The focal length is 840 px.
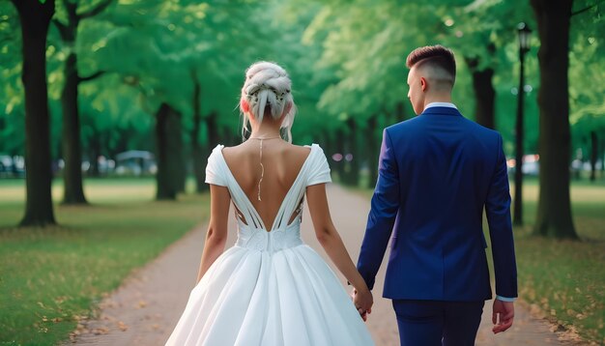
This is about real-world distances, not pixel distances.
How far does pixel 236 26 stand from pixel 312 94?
19.0 m

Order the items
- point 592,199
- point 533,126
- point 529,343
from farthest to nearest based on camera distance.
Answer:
point 533,126
point 592,199
point 529,343

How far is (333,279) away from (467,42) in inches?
657

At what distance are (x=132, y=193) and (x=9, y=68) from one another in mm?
25302

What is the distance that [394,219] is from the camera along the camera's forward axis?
405cm

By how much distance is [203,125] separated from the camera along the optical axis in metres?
60.3

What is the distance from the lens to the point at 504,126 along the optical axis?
47.2m

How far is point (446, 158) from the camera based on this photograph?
13.0 ft

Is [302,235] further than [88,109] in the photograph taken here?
No

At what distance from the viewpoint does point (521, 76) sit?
61.9ft

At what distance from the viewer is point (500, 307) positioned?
13.6 ft

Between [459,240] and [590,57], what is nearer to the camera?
[459,240]

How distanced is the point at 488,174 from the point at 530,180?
228ft

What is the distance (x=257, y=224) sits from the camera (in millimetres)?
4188

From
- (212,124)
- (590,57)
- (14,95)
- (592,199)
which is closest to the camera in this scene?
(590,57)

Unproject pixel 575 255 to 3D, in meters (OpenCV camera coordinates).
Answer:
(4.18, 1.26, 12.81)

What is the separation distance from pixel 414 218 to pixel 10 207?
82.9 feet

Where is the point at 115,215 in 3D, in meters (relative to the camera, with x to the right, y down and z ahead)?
(-5.25, 1.18, 23.53)

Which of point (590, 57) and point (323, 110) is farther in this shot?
point (323, 110)

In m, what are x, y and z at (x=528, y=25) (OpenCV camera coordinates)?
(4.96, -3.24, 18.42)

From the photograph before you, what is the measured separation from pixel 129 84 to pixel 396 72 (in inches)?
341

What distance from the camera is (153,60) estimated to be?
24.5m

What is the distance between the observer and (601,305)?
819cm
